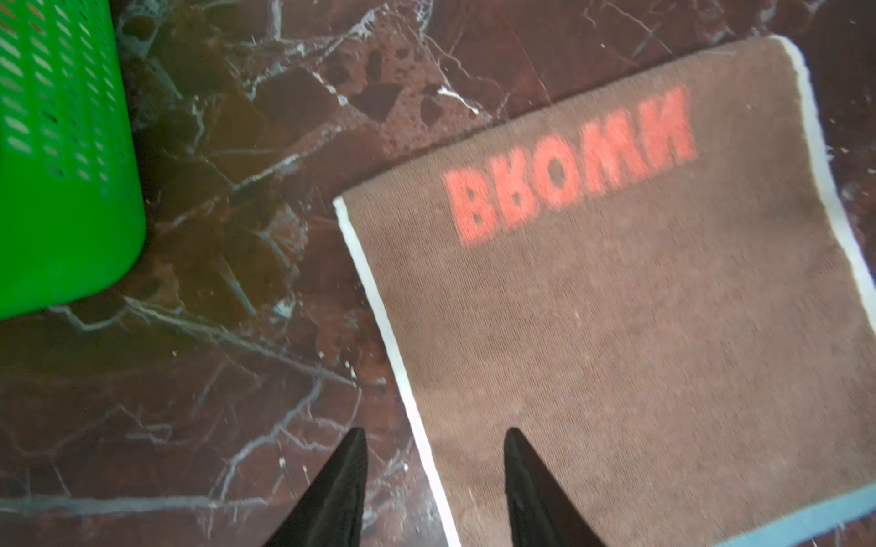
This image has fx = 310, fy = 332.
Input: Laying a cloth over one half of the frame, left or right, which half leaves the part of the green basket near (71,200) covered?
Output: left
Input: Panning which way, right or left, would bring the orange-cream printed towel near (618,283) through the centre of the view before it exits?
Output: right
